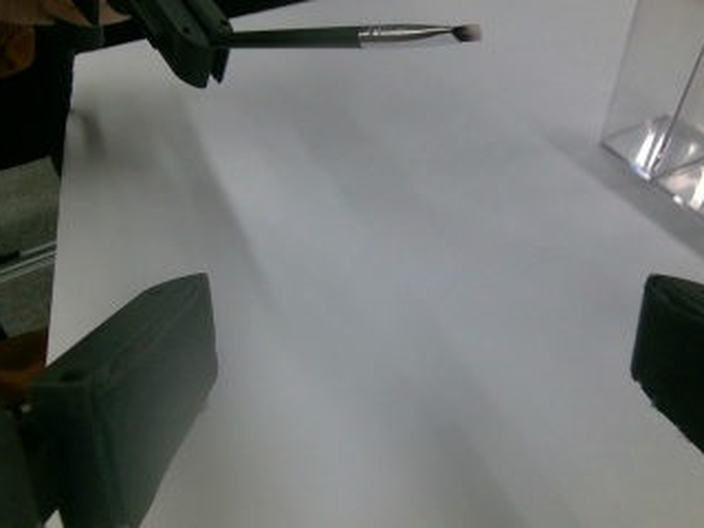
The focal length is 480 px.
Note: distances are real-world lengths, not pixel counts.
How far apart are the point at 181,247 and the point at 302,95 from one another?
0.510ft

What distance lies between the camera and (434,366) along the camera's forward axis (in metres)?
0.19

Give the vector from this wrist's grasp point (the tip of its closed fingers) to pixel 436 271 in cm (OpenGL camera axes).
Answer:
(2.4, 0.3, -11.1)

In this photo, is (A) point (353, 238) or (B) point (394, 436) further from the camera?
(A) point (353, 238)

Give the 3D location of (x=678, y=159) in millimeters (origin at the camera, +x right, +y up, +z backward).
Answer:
(157, 50, -219)

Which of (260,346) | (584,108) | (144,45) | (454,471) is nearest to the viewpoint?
(454,471)

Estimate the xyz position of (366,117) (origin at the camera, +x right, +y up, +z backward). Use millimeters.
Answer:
(10, 98, -319)

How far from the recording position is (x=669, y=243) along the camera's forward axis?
0.21 meters

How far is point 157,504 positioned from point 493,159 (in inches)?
9.12

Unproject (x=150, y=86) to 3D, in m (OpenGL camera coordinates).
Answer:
(-0.160, 0.142, -0.390)

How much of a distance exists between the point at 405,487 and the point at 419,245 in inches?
4.49

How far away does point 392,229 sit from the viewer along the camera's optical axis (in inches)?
9.66

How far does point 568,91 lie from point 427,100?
94 millimetres

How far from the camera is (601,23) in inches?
14.42

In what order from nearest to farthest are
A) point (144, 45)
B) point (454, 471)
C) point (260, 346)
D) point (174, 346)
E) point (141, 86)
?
point (174, 346), point (454, 471), point (260, 346), point (141, 86), point (144, 45)

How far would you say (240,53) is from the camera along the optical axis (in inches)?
16.20

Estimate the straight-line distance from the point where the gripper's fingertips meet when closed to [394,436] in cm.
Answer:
8.5

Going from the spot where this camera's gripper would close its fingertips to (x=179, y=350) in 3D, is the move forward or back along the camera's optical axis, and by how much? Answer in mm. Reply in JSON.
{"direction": "back", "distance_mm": 32}

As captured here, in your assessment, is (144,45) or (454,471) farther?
(144,45)

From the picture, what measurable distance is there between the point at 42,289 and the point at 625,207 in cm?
132.4

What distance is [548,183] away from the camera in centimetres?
25.2

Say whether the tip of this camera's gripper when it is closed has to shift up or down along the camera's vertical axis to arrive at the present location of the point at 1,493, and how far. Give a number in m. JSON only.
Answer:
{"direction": "down", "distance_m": 0.018}

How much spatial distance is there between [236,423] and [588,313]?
0.493 feet

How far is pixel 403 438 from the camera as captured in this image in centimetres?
17.3

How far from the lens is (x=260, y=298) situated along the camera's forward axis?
0.746ft

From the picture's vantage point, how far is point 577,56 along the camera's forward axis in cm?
33.8

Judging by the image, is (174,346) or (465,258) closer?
(174,346)
